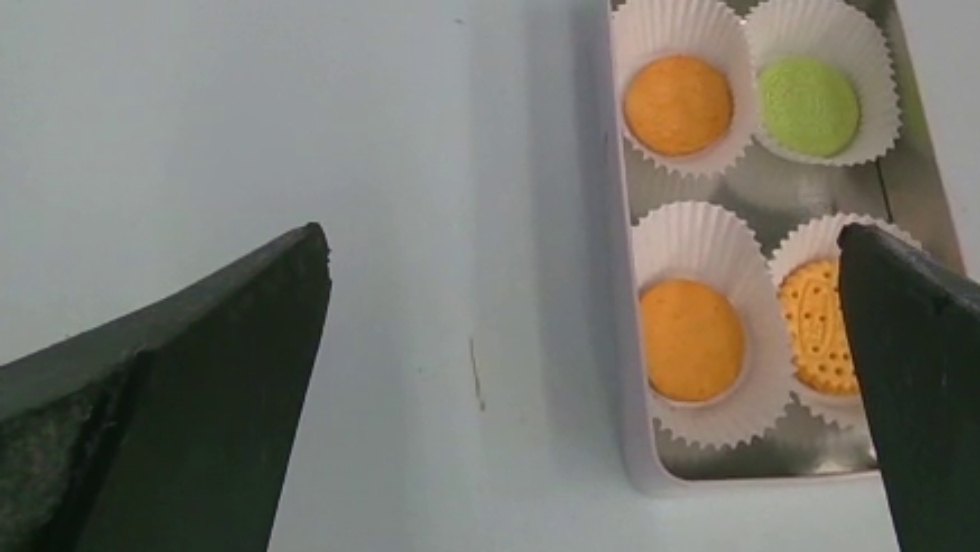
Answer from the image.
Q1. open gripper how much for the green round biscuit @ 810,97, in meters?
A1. The green round biscuit @ 810,97: about 0.040 m.

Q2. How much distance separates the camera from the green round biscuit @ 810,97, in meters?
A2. About 0.355 m.

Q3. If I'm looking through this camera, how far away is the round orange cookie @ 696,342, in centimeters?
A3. Looks like 31.0 cm.

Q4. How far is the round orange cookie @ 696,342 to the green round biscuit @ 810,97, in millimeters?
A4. It comes to 112 mm.

